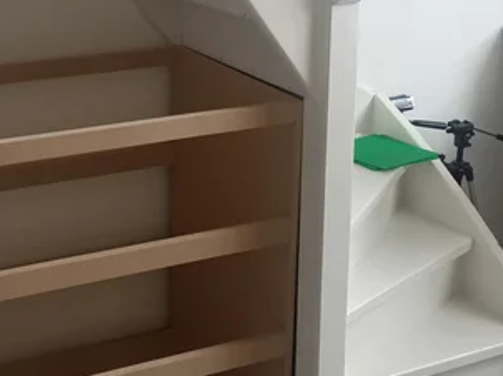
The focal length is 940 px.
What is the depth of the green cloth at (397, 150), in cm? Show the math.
Opposite edges: (353, 150), (440, 158)
Physical size ≈ 23.9 cm
Apparent size = √((440 − 353)² + (158 − 150)²) = 87 px
Depth = focal length × physical size / apparent size = 940 × 23.9 / 87 = 258.2 cm
